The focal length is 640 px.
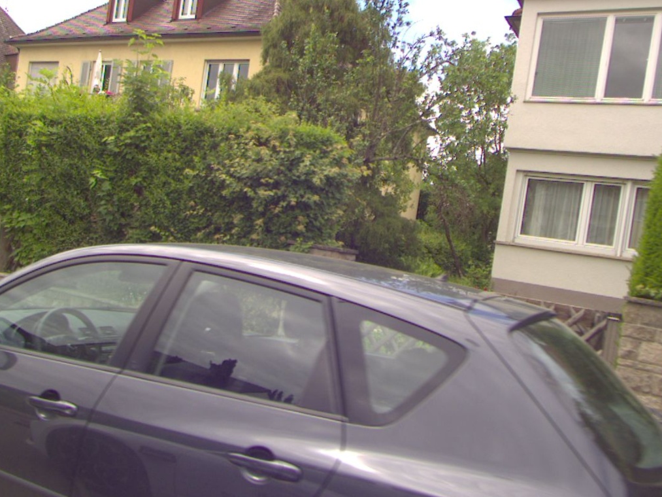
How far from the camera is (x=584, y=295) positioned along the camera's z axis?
41.3 feet

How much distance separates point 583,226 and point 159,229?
8.84 metres

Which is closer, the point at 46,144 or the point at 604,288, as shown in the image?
the point at 46,144

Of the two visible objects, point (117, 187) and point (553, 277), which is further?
point (553, 277)

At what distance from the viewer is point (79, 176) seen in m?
7.61

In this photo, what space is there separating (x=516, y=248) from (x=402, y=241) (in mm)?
2310

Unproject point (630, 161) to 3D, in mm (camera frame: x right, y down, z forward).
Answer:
(5555, -1559, 12321)

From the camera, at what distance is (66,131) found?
7.70 m

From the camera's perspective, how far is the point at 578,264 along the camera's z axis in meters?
12.7

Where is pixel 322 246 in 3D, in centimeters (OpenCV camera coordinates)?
(-9, -1, 610)

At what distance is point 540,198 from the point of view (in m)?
13.4

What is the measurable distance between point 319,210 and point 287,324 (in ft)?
11.4

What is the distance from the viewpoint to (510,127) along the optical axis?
13.3 m

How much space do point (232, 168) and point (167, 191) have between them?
3.04ft

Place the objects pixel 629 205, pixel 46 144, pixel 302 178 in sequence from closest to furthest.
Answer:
pixel 302 178 < pixel 46 144 < pixel 629 205

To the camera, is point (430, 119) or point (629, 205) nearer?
point (430, 119)

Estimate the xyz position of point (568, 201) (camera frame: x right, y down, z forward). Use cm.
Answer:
(470, -92, 1314)

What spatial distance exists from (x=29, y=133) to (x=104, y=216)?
1.68m

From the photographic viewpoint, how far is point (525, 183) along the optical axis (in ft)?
43.6

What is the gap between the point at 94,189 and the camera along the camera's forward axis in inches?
295

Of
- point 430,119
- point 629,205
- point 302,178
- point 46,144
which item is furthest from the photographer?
point 629,205

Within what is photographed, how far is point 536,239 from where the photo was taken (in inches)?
518

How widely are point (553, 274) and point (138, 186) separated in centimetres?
870
